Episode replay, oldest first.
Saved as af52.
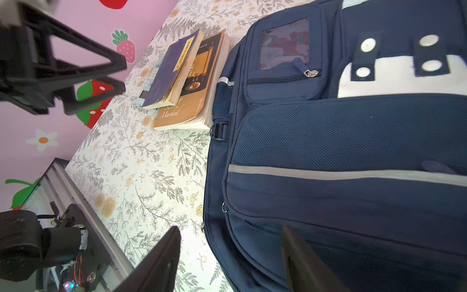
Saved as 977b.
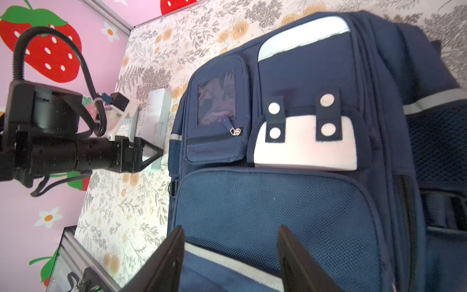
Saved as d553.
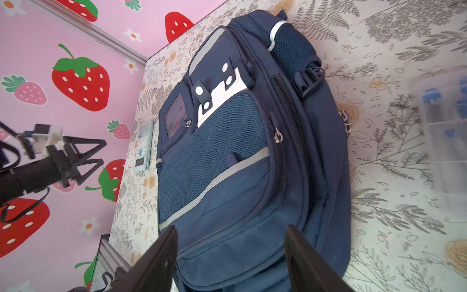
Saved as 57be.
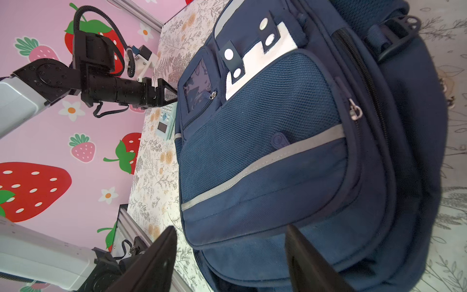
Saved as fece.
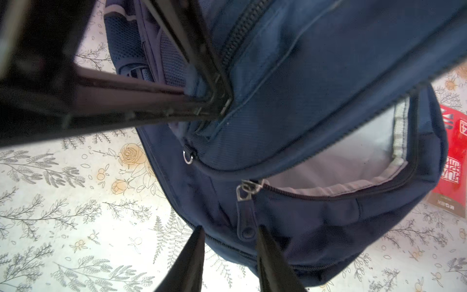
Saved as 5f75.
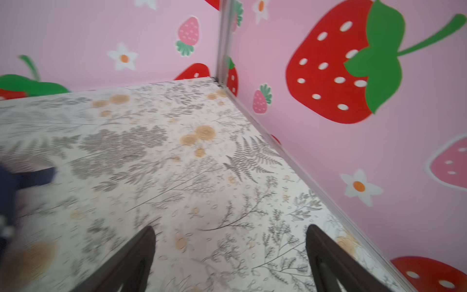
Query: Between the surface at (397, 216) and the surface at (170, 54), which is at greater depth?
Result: the surface at (170, 54)
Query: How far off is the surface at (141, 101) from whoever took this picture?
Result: 39.5 centimetres
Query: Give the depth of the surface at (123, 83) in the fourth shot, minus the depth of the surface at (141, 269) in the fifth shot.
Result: 18.8 centimetres
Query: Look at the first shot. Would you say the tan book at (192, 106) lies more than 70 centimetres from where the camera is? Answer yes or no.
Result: no
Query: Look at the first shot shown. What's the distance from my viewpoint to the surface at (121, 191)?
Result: 36.5 centimetres
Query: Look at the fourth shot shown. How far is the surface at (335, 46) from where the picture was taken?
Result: 16.0 centimetres
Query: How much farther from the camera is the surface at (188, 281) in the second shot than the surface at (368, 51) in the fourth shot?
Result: 6.0 centimetres
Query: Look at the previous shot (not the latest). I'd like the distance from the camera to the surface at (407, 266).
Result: 22.5 centimetres
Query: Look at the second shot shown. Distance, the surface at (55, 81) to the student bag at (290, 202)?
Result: 74.3 centimetres
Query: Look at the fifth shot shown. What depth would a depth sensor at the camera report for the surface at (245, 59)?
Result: 7.2 centimetres
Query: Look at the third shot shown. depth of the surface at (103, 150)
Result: 65.7 centimetres
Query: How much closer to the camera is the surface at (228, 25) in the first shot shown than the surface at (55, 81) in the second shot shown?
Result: 7.7 centimetres
